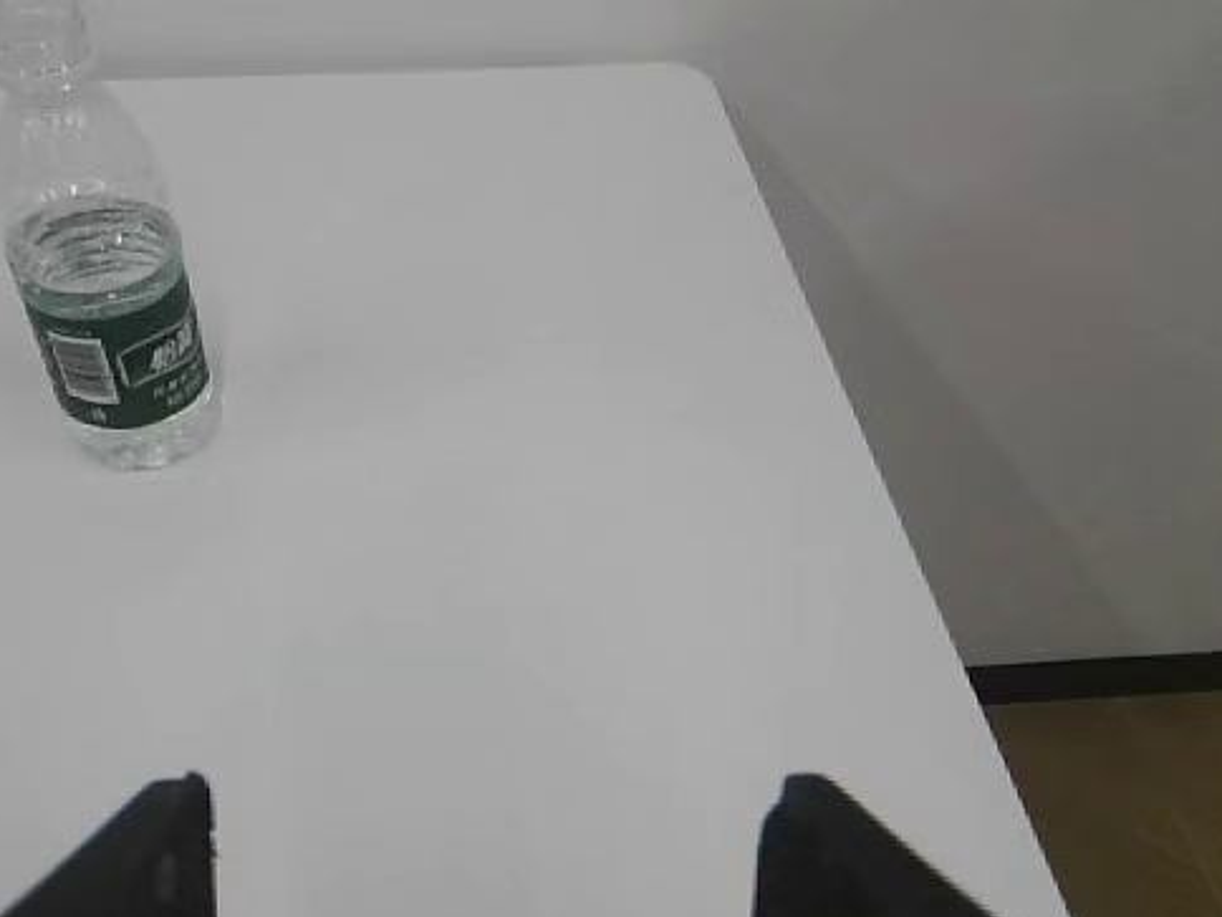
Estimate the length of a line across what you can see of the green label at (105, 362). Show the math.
Actual size ~ 5.7 cm
Endpoints: (49, 375), (201, 341)
Apparent size = sqrt((201 - 49)**2 + (375 - 341)**2) = 156 px
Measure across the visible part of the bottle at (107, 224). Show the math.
Actual size ~ 5.7 cm
Endpoints: (6, 256), (167, 206)
Apparent size = sqrt((167 - 6)**2 + (256 - 206)**2) = 169 px
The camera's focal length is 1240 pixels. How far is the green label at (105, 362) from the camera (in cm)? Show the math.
Depth = focal length * actual size / apparent size = 1240 * 5.7 / 156 = 45.3 cm
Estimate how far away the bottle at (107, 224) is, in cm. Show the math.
Depth = focal length * actual size / apparent size = 1240 * 5.7 / 169 = 41.8 cm
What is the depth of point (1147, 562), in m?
1.16
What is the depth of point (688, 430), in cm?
52.0
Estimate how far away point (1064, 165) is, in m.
0.80
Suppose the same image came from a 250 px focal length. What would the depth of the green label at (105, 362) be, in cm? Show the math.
Depth = focal length * actual size / apparent size = 250 * 5.7 / 156 = 9.1 cm
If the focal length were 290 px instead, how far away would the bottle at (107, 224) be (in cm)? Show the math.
Depth = focal length * actual size / apparent size = 290 * 5.7 / 169 = 9.8 cm
